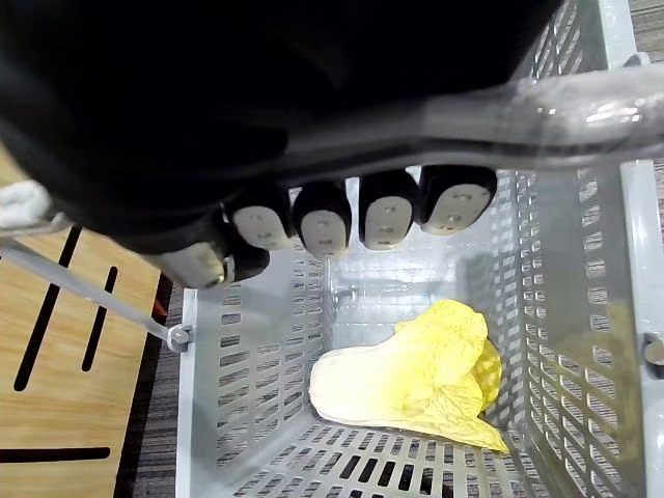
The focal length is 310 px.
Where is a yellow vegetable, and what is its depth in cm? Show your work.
Position in the image: (371, 393)
Endpoints: (406, 429), (426, 310)
Size in the image = √((426 − 406)² + (429 − 310)²) = 121 px
True size ≈ 11.2 cm
Distance from the camera = focal length × true size / size in the image = 310 × 11.2 / 121 = 28.7 cm
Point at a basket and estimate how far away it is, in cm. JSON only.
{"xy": [558, 265], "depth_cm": 18.5}
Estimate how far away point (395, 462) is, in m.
0.244
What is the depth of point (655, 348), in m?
0.110
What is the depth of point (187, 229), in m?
0.074
